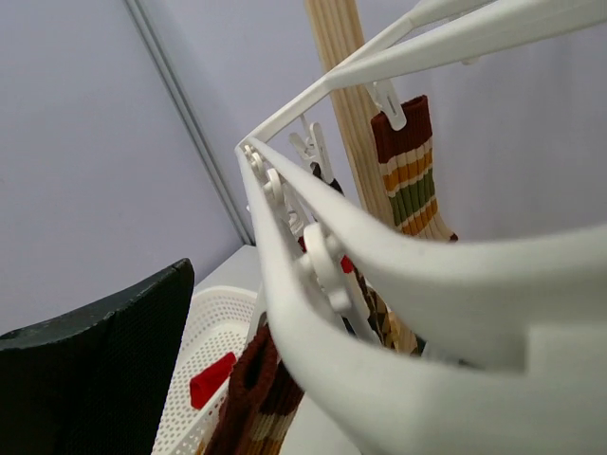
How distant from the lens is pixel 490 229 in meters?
0.554

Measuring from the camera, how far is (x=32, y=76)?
657mm

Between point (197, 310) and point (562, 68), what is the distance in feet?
2.229

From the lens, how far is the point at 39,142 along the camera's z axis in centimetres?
67.7

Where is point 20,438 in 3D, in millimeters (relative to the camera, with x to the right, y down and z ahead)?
(-49, 37, 64)

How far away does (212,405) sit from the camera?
49.7 cm

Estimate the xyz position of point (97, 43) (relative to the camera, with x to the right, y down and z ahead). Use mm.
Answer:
(-409, -362, 723)

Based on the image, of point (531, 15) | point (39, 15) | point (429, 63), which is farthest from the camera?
point (39, 15)

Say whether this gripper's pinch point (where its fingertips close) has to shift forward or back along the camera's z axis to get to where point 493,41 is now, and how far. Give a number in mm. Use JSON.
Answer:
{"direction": "back", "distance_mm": 24}

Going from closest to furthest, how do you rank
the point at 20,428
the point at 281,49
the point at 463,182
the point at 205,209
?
the point at 20,428 < the point at 463,182 < the point at 281,49 < the point at 205,209

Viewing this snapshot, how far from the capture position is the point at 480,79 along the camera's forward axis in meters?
0.447

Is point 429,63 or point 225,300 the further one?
point 225,300

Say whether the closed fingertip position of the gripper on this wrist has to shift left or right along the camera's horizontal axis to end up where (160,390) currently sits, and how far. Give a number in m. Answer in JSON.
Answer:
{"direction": "left", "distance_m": 0.043}

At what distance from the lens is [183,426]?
57.8cm

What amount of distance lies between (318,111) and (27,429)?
0.619m

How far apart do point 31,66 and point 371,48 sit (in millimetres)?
668

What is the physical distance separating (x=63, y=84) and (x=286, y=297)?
2.653 ft

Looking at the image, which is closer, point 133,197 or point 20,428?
point 20,428

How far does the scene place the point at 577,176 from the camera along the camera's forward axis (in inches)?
17.29

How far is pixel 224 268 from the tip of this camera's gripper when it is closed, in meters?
0.830

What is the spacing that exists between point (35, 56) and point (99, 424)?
802 mm

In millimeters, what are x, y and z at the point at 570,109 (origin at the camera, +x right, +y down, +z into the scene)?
(293, -130, 406)

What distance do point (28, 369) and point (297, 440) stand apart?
0.519 metres

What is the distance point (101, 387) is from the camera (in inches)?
3.25

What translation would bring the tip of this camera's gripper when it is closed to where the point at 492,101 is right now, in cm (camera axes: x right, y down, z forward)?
(23.4, -17.2, 30.3)

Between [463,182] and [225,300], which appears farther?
[225,300]

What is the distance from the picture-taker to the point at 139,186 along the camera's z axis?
32.29 inches
